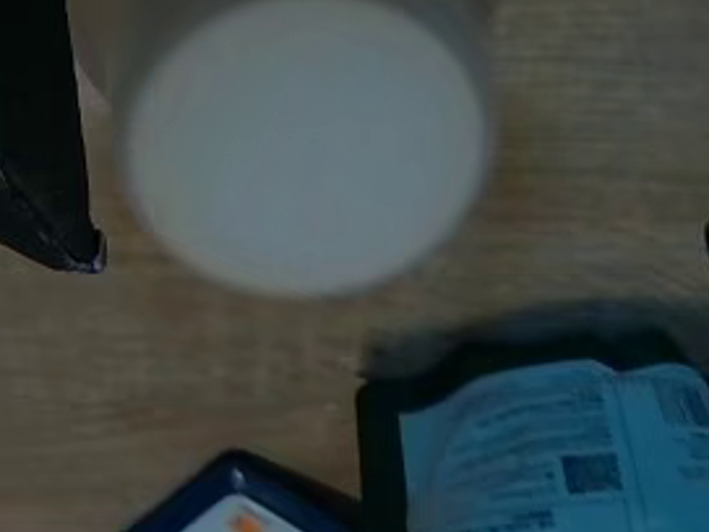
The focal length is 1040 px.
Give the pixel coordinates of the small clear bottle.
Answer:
[282,22]

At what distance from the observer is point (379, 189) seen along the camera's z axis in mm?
85

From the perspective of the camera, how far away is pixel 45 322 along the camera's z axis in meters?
0.289

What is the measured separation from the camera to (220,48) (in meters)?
0.073

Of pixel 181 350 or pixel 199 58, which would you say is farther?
pixel 181 350

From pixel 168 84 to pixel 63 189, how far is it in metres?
0.029

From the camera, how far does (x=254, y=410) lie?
32.6 centimetres

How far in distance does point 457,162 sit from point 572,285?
0.222 meters

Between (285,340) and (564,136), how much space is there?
99 millimetres

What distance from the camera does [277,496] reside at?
0.343m

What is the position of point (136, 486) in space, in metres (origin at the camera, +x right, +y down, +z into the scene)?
(-0.074, 0.075, 0.347)

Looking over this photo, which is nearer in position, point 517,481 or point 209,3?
point 209,3

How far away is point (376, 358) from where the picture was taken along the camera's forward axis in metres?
0.315

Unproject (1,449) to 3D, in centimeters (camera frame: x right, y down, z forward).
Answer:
(-11.3, 5.9, 32.6)

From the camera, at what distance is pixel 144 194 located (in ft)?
0.266

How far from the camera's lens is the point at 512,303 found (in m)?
0.304

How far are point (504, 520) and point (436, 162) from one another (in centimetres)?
20.4

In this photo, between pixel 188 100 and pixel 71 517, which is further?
pixel 71 517
